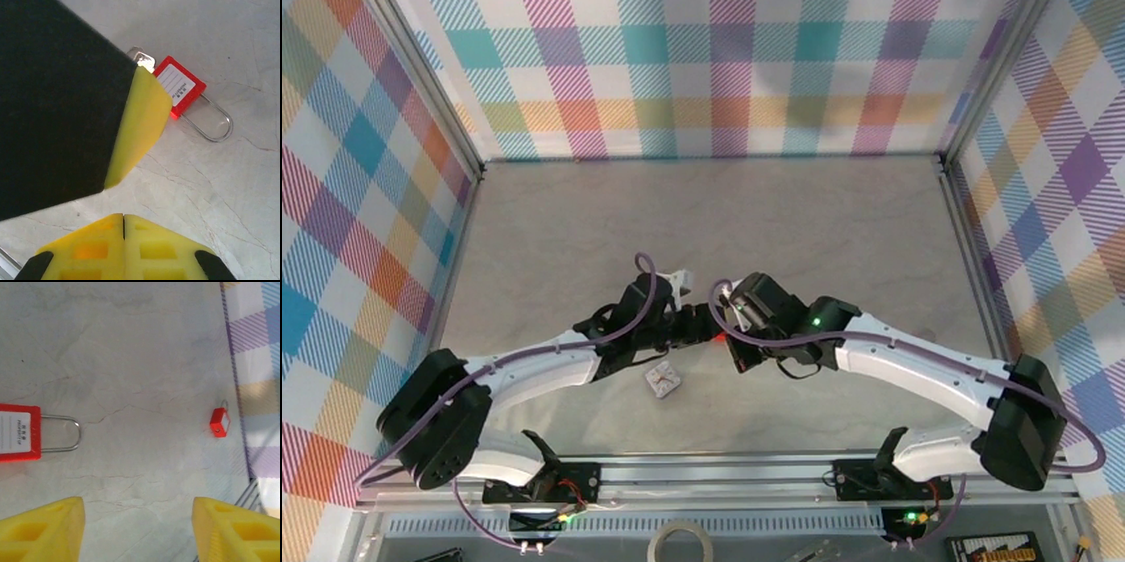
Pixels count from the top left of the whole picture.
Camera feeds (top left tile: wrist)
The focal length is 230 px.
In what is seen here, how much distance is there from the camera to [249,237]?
0.209 m

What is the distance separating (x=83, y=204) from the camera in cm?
22.9

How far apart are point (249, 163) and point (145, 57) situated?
0.461ft

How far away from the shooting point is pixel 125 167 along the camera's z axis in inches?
2.56

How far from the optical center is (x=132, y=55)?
234 mm

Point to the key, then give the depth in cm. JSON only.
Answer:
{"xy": [140, 57], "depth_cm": 23.2}

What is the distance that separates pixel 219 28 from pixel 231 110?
80 mm

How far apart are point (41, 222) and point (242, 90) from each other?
23.9 centimetres

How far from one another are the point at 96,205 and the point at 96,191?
177 mm

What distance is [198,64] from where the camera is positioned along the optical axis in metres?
0.225

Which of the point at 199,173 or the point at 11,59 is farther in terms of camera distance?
the point at 199,173

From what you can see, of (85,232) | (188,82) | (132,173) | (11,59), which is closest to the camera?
(11,59)

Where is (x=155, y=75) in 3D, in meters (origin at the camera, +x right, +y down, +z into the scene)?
(0.014, -0.058, 0.209)

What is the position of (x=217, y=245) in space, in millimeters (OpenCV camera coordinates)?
(69, 95, 211)

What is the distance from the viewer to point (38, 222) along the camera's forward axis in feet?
0.766

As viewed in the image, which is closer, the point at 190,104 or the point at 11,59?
the point at 11,59

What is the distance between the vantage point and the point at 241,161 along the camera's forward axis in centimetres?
21.4

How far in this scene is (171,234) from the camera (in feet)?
0.242
